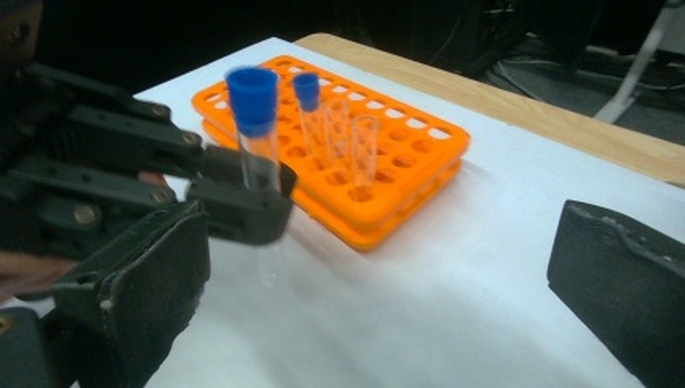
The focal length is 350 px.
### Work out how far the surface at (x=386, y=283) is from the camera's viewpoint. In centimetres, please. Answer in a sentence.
The range from the camera to the surface at (x=386, y=283) is 23.8 centimetres.

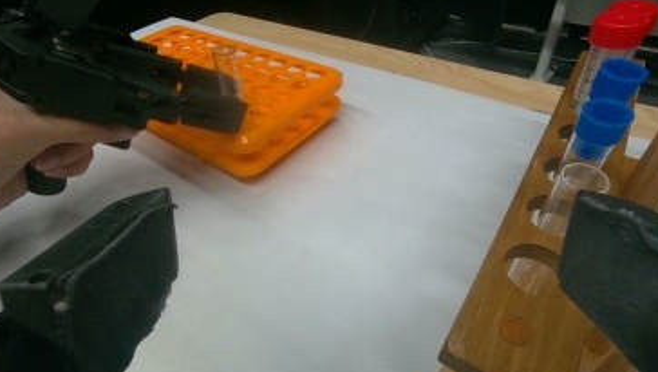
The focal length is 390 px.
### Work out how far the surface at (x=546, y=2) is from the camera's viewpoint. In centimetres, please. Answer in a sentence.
The range from the camera to the surface at (x=546, y=2) is 182.2 centimetres.

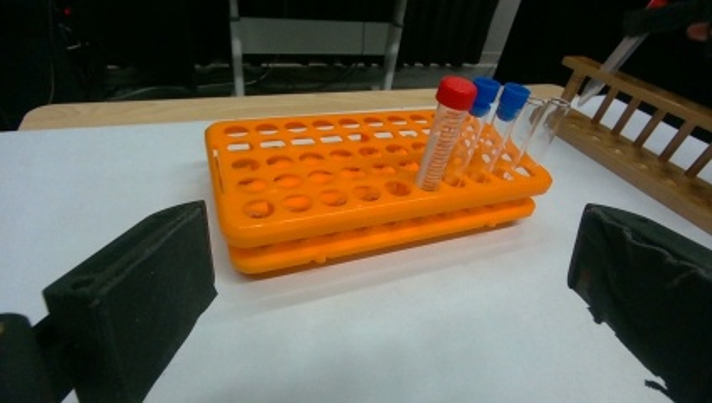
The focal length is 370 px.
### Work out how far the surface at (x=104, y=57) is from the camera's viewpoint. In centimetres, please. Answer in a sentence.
The range from the camera to the surface at (x=104, y=57) is 168.8 centimetres.

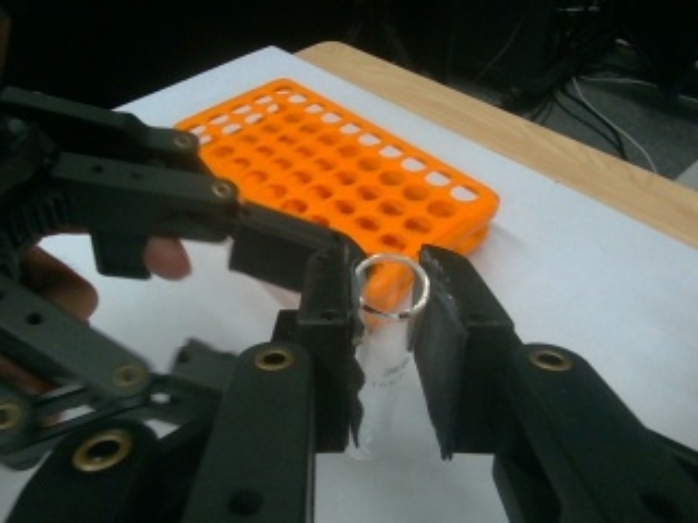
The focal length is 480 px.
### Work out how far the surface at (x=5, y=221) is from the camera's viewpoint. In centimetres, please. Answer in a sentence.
The range from the camera to the surface at (x=5, y=221) is 12.4 centimetres.

